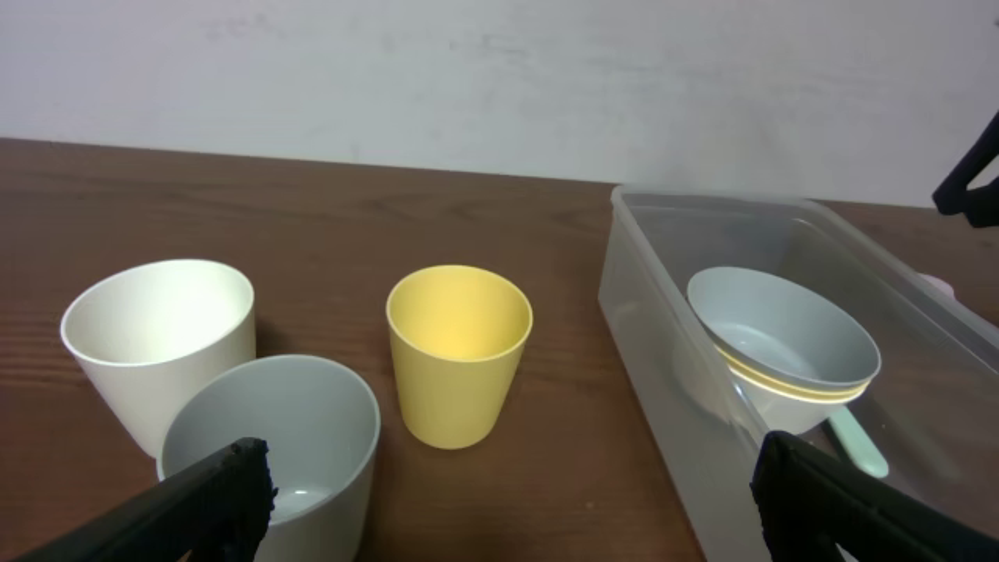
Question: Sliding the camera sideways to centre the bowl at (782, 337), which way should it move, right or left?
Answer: right

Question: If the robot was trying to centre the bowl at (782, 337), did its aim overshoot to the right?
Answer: no

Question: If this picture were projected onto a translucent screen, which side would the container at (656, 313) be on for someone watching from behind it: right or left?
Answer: left

